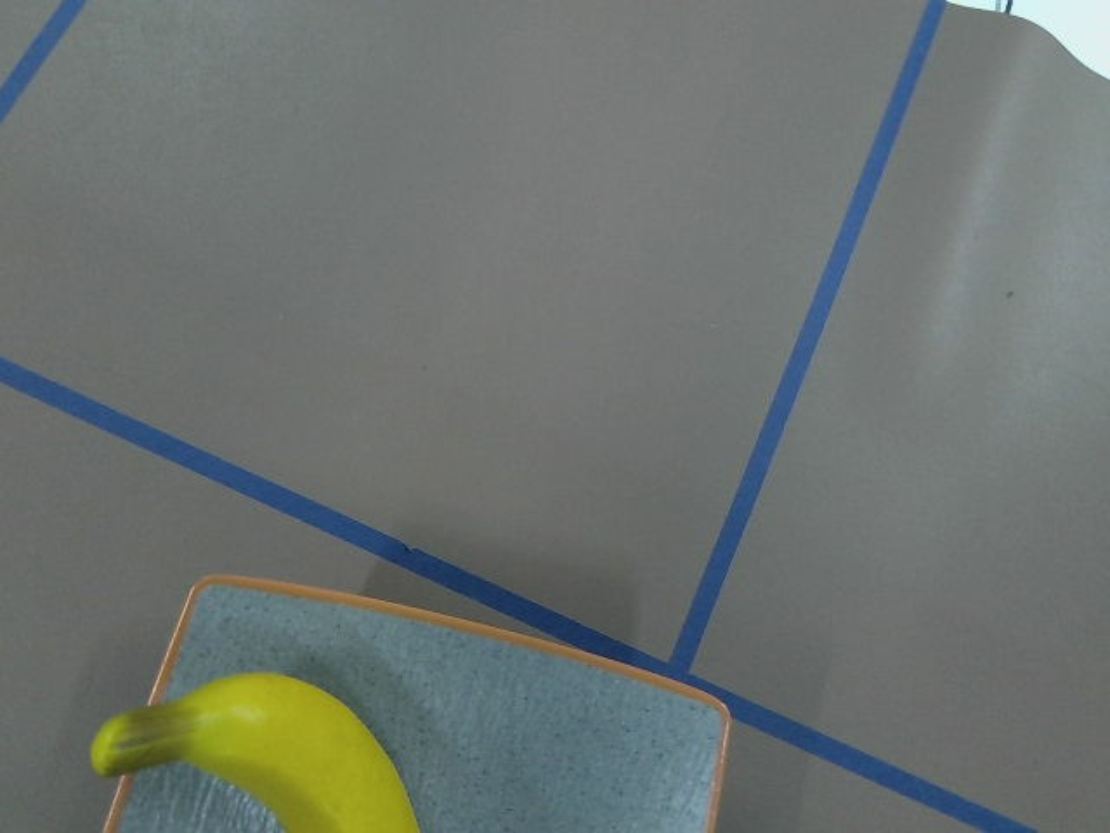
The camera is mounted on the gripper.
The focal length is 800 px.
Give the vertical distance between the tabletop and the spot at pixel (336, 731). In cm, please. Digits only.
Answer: 9
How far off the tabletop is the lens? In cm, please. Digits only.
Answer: 38
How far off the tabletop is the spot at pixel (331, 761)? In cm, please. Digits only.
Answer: 9
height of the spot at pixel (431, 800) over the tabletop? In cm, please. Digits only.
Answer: 5
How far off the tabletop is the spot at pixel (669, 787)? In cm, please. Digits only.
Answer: 6
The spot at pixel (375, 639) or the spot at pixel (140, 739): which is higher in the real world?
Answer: spot at pixel (140, 739)
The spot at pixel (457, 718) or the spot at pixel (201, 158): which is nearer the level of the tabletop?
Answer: spot at pixel (201, 158)
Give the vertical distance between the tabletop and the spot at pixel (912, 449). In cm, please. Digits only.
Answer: 0
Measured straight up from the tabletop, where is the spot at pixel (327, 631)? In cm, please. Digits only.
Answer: 6
